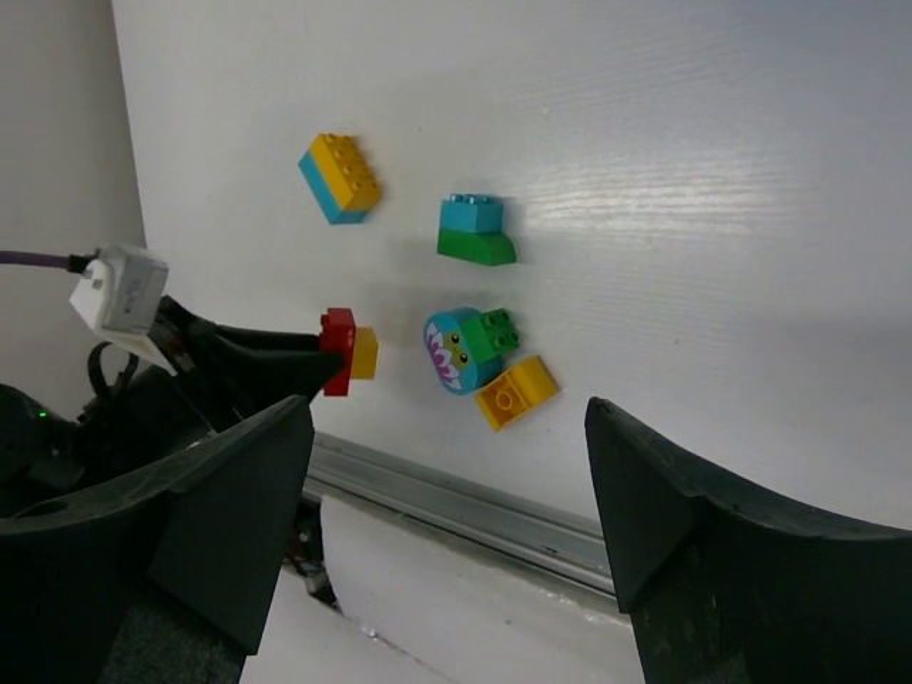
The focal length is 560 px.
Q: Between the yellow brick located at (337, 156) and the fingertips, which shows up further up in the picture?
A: the yellow brick located at (337, 156)
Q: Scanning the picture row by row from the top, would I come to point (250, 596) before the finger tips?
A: no
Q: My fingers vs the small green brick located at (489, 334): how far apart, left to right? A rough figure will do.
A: right: 2 centimetres
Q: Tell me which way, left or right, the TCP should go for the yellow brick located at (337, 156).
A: left
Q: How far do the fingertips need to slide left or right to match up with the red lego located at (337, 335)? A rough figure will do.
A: left: 9 centimetres
